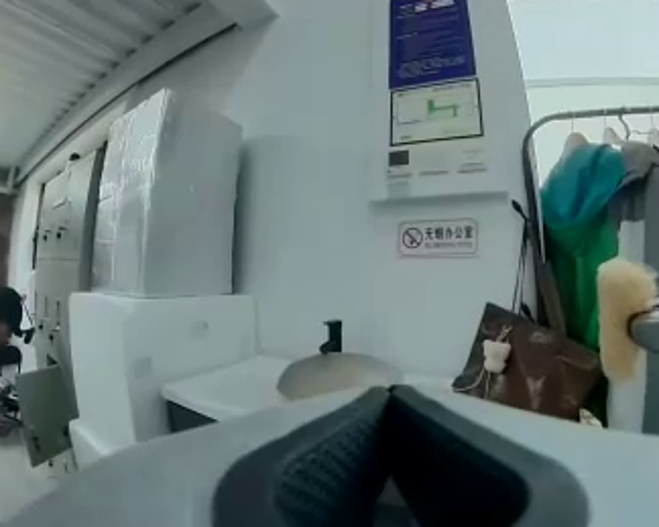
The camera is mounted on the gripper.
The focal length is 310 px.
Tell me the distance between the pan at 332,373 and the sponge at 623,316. roughly 77.2 cm
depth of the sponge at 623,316 roughly 14.8 cm
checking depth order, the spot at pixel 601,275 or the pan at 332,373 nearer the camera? the spot at pixel 601,275
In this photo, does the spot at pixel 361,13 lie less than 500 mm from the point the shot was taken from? no
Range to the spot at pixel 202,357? roughly 97.4 cm
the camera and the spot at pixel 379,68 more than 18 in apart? yes
